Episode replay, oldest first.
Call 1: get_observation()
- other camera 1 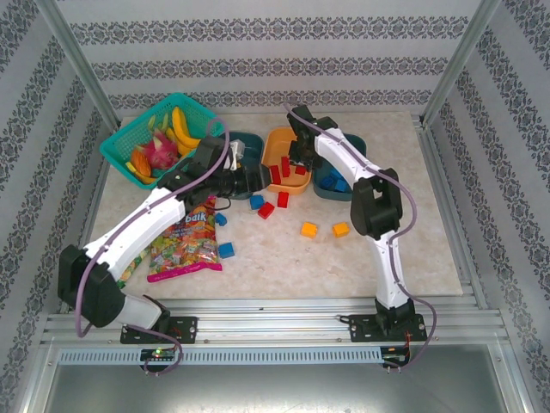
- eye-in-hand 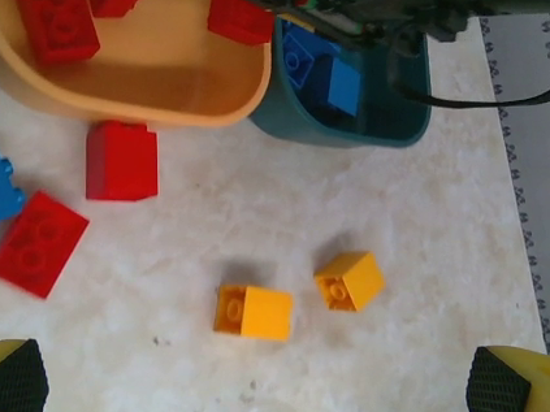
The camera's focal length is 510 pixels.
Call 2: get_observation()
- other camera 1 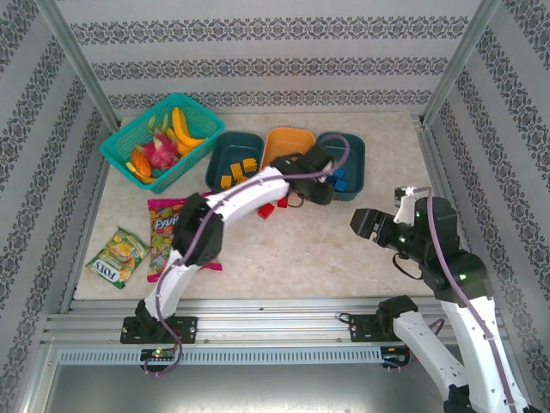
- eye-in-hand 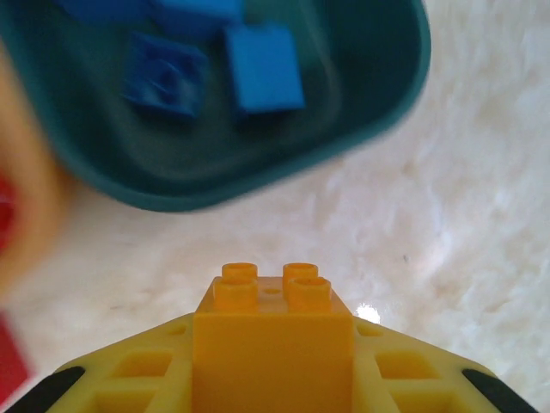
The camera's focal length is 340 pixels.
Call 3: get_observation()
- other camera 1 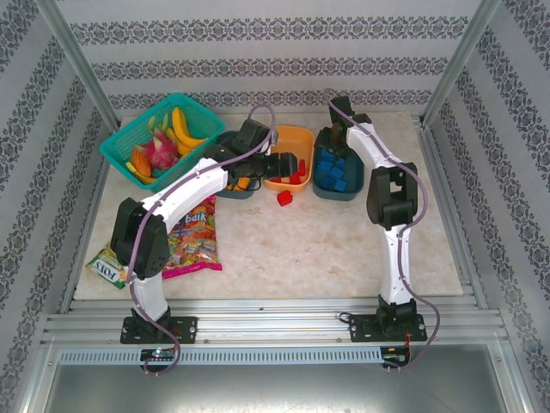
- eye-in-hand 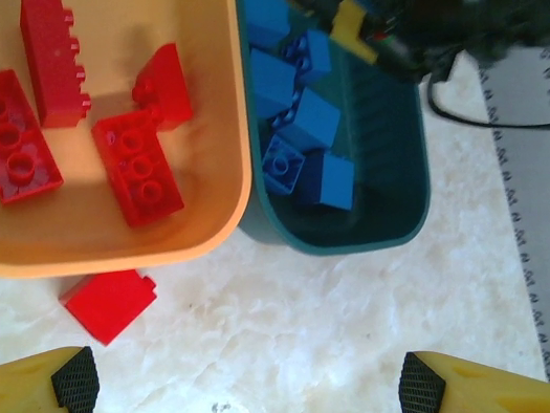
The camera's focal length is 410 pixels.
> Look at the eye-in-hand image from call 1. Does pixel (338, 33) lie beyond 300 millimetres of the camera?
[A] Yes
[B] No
B
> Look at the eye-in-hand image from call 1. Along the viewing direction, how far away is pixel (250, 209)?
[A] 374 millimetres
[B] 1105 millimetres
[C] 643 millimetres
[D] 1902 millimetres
A
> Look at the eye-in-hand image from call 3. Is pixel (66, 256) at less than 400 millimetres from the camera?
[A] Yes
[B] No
A
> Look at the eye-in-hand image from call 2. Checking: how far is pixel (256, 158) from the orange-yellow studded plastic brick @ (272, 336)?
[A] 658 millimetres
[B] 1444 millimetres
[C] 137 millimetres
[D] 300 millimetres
C
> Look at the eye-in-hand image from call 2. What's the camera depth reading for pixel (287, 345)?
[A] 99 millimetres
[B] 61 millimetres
B
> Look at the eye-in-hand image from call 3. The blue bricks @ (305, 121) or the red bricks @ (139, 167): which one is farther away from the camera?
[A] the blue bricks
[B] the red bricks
A
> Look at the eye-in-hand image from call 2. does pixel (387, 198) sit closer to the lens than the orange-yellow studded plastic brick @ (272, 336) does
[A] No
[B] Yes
A
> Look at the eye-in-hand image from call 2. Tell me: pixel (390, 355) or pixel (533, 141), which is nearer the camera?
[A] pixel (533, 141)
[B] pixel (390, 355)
B
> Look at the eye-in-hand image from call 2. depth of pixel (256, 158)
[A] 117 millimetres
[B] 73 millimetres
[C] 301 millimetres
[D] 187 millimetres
D
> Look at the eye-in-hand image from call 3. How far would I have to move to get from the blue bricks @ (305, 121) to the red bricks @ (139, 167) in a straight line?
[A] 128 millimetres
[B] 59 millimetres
A
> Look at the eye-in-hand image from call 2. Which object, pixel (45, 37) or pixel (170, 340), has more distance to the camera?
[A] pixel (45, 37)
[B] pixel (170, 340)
A
